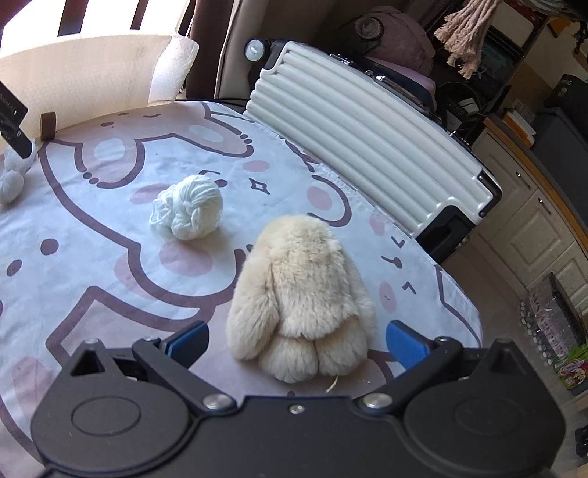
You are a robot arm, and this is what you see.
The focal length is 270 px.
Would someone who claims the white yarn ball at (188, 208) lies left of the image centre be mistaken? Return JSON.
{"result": "no"}
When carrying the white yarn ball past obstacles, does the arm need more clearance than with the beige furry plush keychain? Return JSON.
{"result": "no"}
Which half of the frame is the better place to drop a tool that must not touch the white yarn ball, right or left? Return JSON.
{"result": "right"}
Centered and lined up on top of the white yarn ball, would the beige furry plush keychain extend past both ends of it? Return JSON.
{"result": "yes"}
